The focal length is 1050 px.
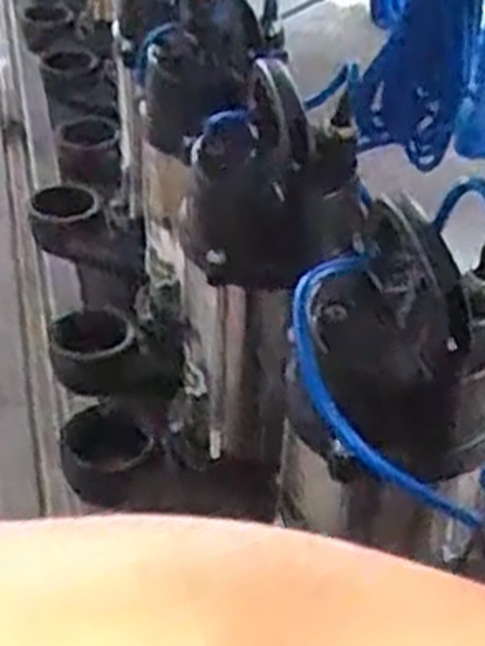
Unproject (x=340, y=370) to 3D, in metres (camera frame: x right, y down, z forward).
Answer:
(0.053, 0.025, 0.574)

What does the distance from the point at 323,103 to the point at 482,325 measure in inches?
8.73

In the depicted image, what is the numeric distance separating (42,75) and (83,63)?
0.073 metres

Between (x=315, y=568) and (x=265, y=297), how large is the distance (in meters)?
0.456

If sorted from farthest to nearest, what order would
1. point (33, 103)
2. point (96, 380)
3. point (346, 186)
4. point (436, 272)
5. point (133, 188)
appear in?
1. point (33, 103)
2. point (133, 188)
3. point (96, 380)
4. point (346, 186)
5. point (436, 272)

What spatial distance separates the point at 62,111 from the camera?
4.374ft

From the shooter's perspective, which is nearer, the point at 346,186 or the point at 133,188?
the point at 346,186

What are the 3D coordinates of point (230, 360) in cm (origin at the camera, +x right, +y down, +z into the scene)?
(-0.8, 2.6, 75.7)

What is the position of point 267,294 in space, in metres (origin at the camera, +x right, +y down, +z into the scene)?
(0.017, -0.020, 0.712)

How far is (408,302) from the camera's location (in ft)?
1.861

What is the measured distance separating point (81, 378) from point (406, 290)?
450mm

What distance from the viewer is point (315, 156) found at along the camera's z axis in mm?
691

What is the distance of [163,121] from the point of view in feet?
2.885

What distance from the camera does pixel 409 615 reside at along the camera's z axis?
256mm

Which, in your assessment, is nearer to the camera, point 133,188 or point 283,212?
point 283,212

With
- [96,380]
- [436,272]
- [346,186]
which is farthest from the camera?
[96,380]

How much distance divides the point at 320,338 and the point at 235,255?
5.35 inches

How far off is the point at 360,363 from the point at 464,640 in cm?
32.1

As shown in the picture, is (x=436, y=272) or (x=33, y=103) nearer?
(x=436, y=272)

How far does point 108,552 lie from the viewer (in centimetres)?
26.4

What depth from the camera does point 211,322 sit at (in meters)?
0.733

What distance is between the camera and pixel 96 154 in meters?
1.240

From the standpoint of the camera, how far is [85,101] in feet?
4.248
